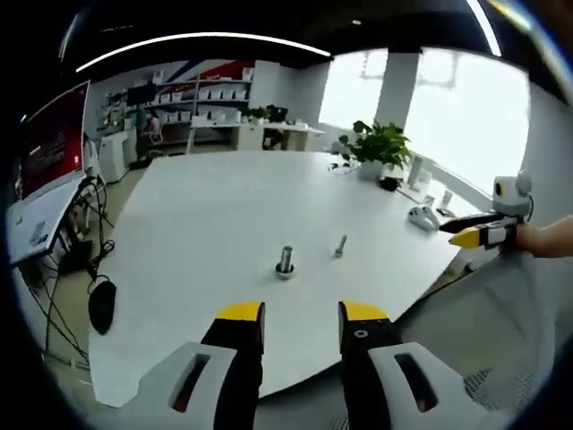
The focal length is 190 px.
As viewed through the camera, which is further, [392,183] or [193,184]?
[392,183]

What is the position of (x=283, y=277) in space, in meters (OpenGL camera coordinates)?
(-0.029, -0.113, -0.356)

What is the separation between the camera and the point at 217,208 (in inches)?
20.78

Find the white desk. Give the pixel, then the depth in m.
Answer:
(224, 215), 0.505 m

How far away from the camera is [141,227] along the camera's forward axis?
1.276 ft

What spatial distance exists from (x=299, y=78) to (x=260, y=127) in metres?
3.078

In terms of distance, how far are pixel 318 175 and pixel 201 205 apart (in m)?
0.585

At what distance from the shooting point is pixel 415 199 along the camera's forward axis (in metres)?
0.910

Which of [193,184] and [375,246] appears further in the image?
[193,184]

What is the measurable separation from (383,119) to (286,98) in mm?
3420

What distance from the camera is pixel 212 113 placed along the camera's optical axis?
418.1 cm

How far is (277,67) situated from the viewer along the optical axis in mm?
4216

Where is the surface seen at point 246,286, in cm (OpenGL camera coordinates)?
(-9.6, -12.5, -32.6)

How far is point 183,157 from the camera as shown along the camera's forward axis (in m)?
0.914

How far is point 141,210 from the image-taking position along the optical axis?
0.448 m

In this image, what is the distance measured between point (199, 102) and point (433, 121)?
5.264 meters

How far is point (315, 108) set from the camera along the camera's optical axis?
162.28 inches

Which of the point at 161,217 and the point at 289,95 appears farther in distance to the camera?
the point at 289,95
